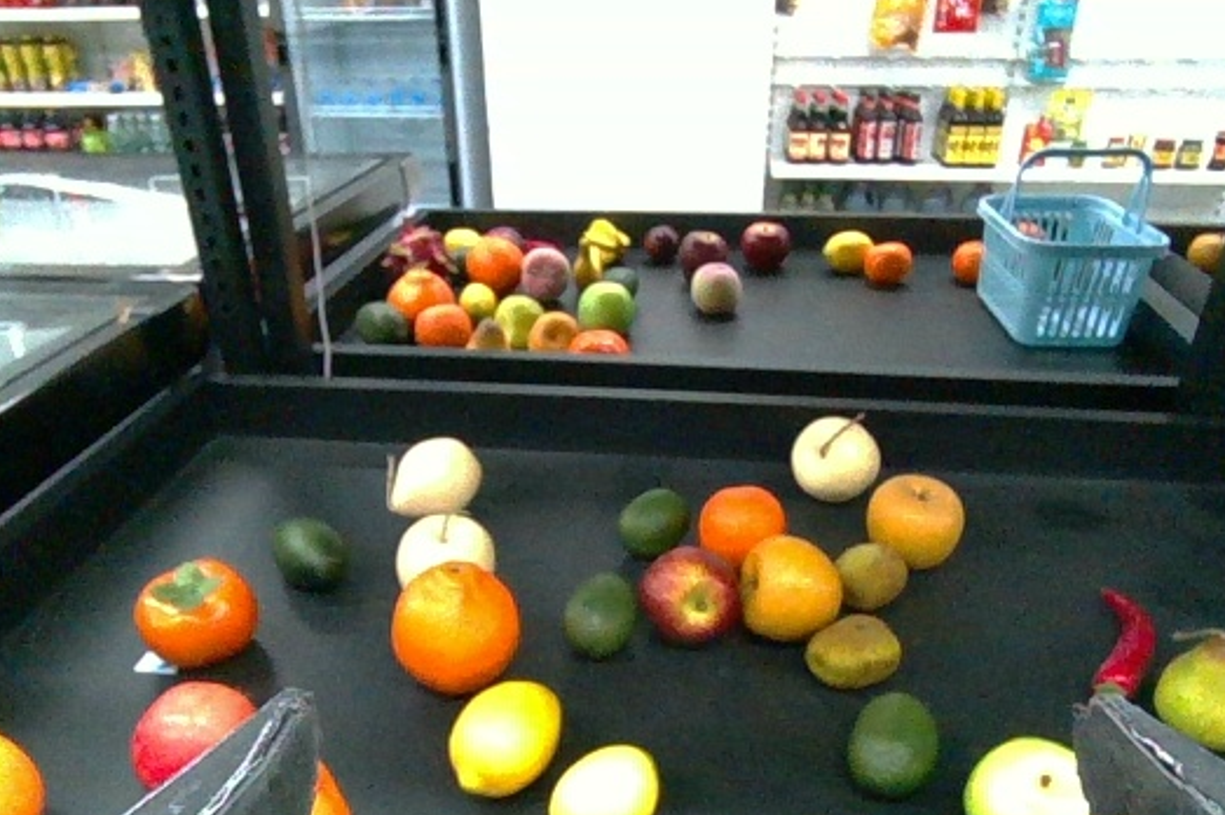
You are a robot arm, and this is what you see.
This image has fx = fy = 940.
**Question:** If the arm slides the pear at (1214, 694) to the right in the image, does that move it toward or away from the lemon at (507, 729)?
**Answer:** Away from

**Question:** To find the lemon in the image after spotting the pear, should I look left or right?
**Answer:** Left

